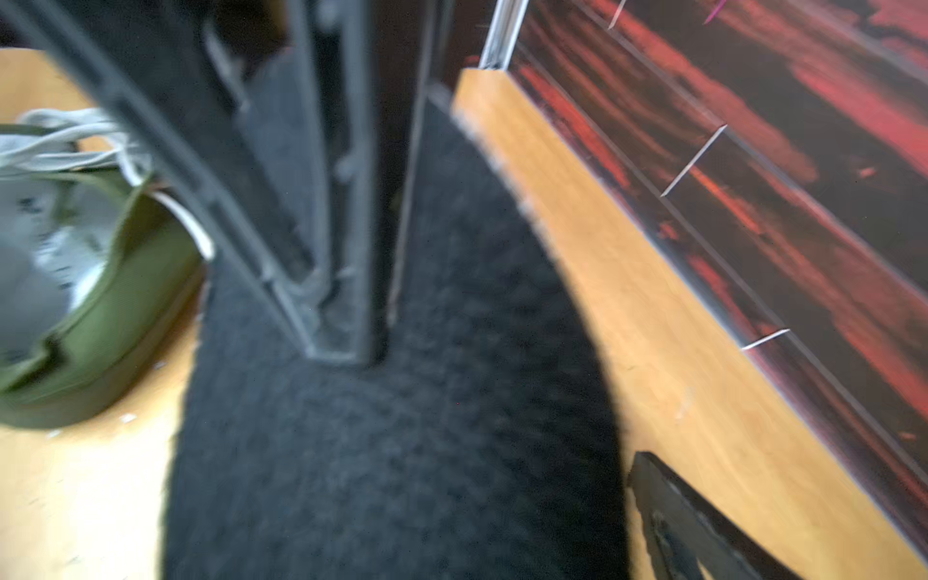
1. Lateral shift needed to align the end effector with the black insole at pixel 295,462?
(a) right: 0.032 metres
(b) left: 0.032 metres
(b) left: 0.032 metres
